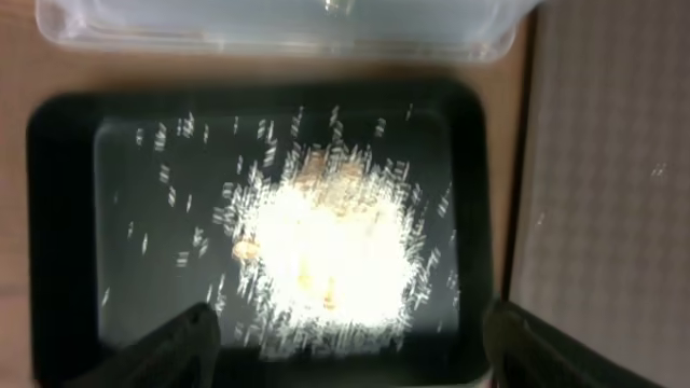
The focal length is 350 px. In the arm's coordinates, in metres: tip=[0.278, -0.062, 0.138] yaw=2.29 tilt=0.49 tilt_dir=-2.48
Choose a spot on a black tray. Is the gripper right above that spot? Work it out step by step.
Black tray: pixel (65, 216)
Where the gripper would land: (339, 252)
Gap right in the image: about -0.174 m
Gap up in the image: about 0.022 m
Image right, in the arm's axes = (cos(yaw), sin(yaw)) = (cos(2.29), sin(2.29)) = (-0.659, 0.752)
Image up, in the arm's axes = (-sin(yaw), cos(yaw)) = (-0.752, -0.659)
Move = gap right * image right + gap up * image up = -0.174 * (-0.659, 0.752) + 0.022 * (-0.752, -0.659) = (0.098, -0.145) m
Goal = tip + move = (0.278, -0.062) + (0.098, -0.145) = (0.376, -0.207) m
Distance to move = sqrt(0.098^2 + (-0.145)^2) = 0.175 m
Lined up (within 0.02 m)? 0.175 >= 0.02, so no
